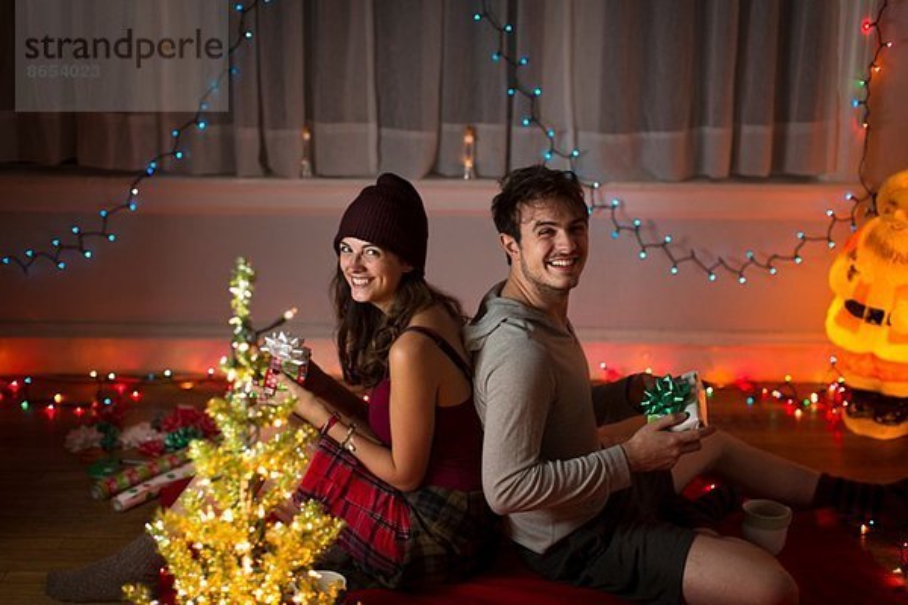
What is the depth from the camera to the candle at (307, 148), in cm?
406.6
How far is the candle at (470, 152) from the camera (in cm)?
404.1
